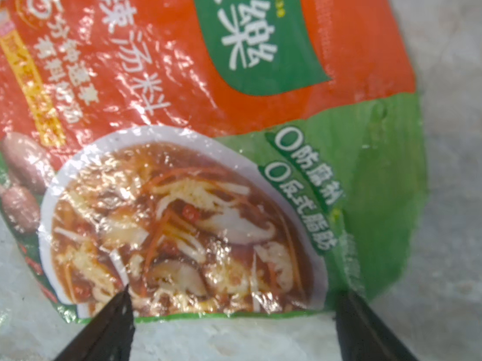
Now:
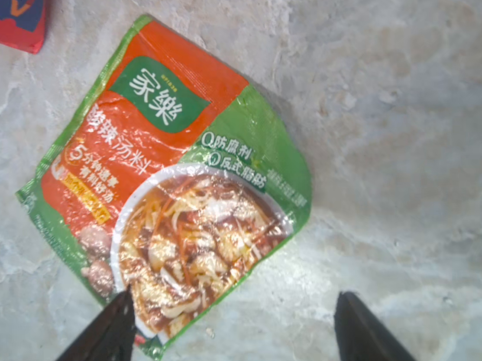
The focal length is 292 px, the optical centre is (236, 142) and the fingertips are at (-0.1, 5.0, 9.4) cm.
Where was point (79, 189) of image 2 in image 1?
[25, 71]
